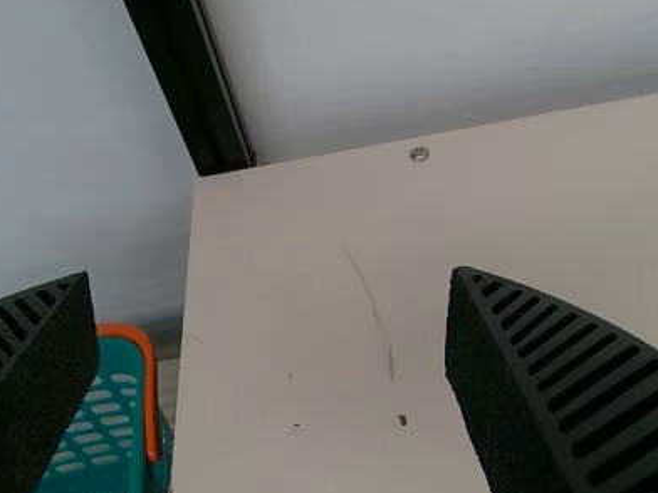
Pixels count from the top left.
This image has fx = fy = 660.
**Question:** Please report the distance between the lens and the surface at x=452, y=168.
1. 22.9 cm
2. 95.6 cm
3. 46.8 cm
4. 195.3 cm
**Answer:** 3.

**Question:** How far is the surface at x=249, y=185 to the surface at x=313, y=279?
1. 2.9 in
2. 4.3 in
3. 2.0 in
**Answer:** 2.

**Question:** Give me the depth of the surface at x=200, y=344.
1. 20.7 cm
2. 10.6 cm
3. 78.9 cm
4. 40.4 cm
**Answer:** 4.

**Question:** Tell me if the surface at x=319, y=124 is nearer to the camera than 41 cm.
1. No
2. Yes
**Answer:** 1.

